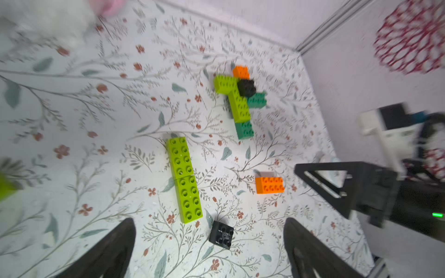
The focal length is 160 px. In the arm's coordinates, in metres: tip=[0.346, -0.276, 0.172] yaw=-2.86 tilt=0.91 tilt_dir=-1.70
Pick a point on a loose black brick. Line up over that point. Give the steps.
Loose black brick: at (221, 234)
Going straight down, the gripper lands at: (161, 207)
Error right in the image ≈ 0.100 m
Error up in the image ≈ -0.042 m
Image right, in the arm's axes = (cos(yaw), sin(yaw)) = (cos(-2.86), sin(-2.86)) = (-0.961, -0.278)
Image up, in the arm's axes = (-sin(yaw), cos(yaw)) = (0.278, -0.961)
Move = error right · image right + error up · image up = 0.100 · (-0.961, -0.278) + (-0.042) · (0.278, -0.961) = (-0.108, 0.013) m
Target = tip + move = (0.346, -0.276) + (-0.108, 0.013) = (0.238, -0.263) m
Length of the move = √((-0.108)² + 0.013²) = 0.109 m
Already lined up (within 0.02 m)? 0.109 ≥ 0.02, so no
